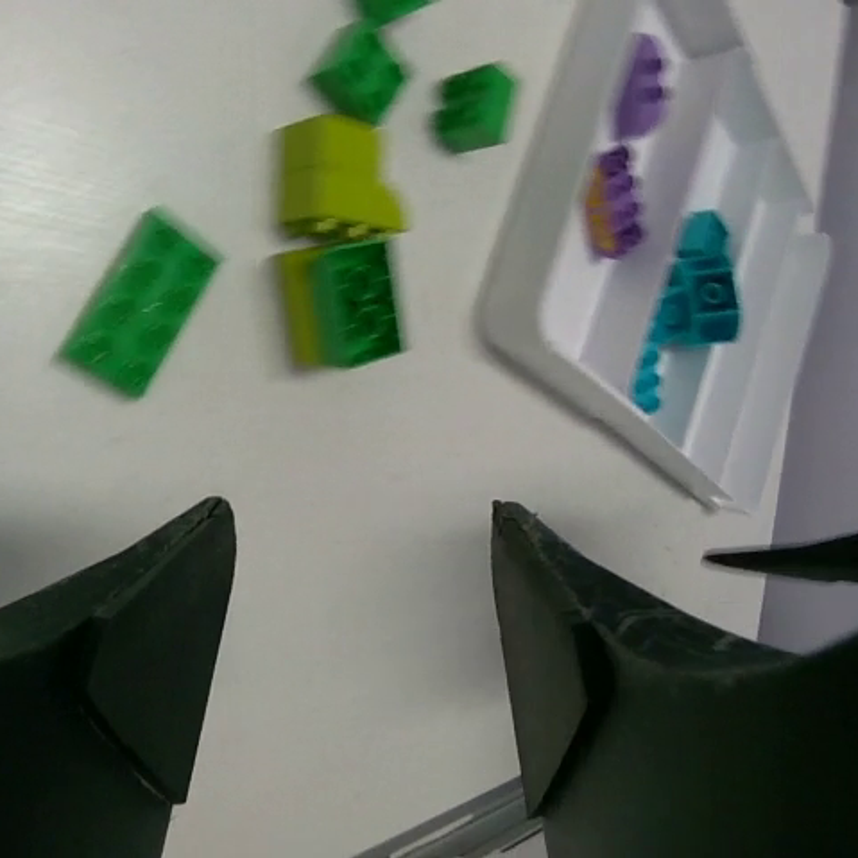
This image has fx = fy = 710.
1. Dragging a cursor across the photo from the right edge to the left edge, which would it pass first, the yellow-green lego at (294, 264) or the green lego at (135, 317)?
the yellow-green lego
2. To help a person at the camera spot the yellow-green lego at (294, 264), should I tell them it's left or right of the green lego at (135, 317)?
right
